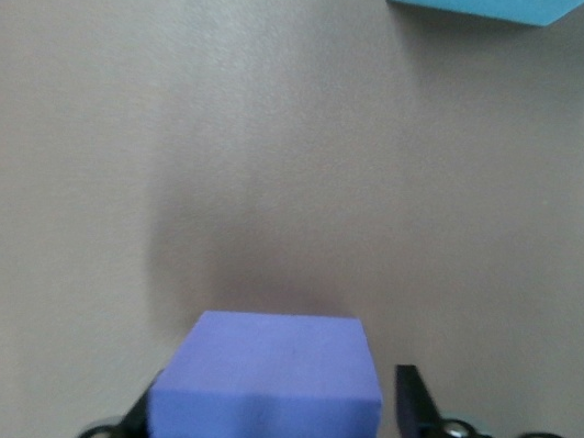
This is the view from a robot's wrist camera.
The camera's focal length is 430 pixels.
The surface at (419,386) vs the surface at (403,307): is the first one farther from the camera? No
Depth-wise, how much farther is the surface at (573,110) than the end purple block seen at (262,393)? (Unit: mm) ~47 mm
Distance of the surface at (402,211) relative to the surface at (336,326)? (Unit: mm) ~49 mm
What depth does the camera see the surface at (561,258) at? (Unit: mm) ~156 mm
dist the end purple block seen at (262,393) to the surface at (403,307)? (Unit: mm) ~78 mm
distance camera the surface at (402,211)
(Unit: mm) ~157 mm
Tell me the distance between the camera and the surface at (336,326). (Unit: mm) ~143 mm
